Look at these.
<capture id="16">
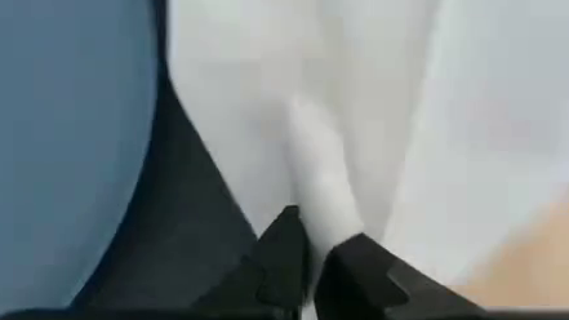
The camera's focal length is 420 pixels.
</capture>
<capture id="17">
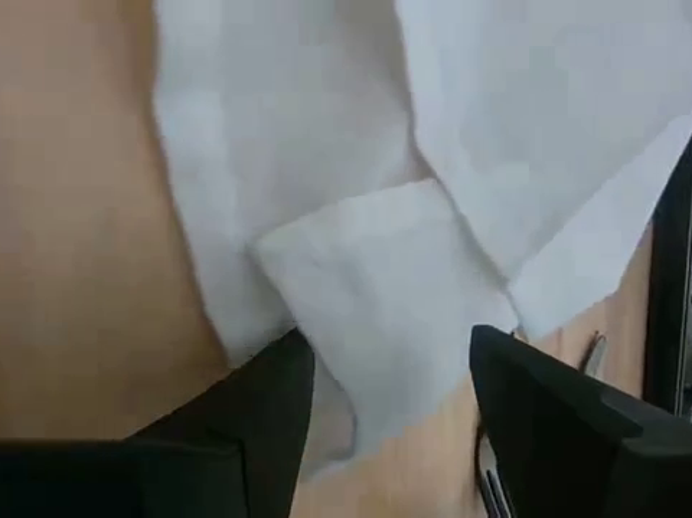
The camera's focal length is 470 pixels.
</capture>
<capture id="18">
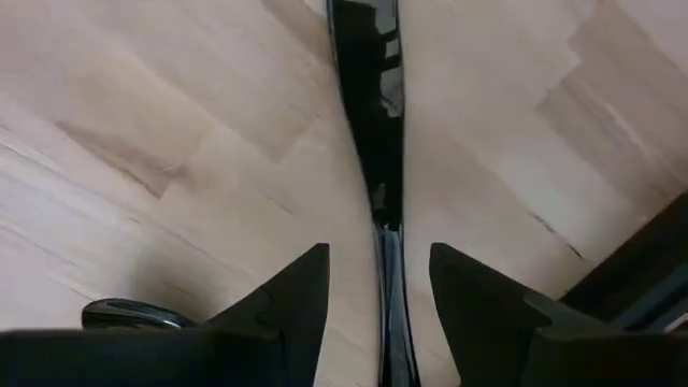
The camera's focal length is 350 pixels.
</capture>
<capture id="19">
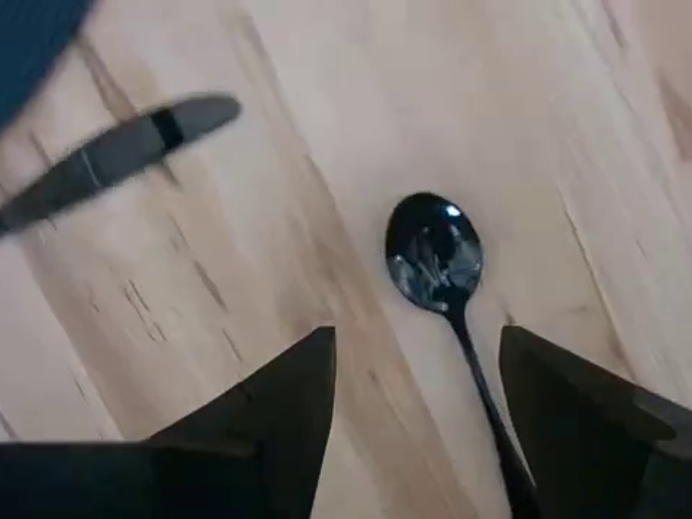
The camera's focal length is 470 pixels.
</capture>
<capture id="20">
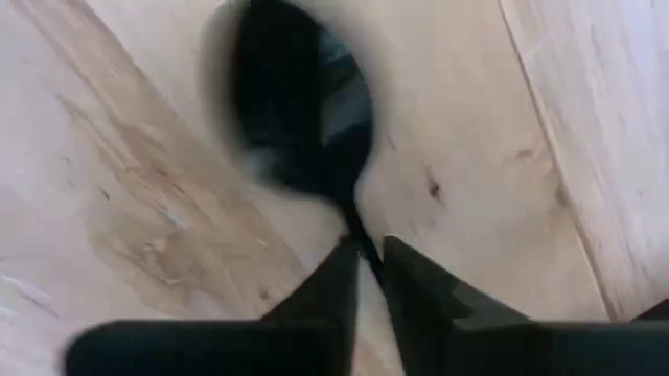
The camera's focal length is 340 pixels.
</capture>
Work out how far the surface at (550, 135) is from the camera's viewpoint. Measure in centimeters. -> 11.1
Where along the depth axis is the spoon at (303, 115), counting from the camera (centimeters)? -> 9.0
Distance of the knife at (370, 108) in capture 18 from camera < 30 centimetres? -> Yes
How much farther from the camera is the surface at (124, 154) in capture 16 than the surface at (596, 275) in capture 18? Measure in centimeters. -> 2.4
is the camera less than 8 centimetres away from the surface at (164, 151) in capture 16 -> No
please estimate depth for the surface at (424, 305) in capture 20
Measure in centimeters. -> 6.8
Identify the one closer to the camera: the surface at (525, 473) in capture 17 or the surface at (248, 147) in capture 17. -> surface at (525, 473) in capture 17
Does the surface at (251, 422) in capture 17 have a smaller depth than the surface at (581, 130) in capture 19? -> Yes
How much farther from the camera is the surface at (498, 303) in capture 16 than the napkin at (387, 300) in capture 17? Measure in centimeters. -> 6.5
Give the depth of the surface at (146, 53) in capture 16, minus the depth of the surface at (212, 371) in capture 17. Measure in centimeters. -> 6.3
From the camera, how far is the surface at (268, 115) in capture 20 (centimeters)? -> 8.9
